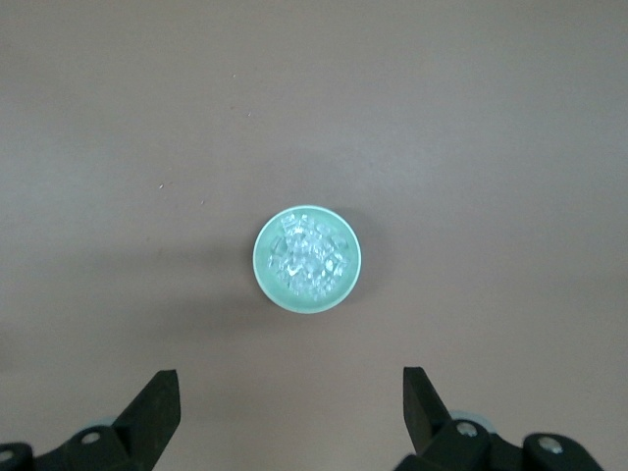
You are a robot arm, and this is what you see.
[request] What's the actual width across the bowl, in inches? Leave out the unit.
[reply] 5.4
[request] From the camera, how far is the bowl, in inches? Leave out the unit.
[reply] 19.1
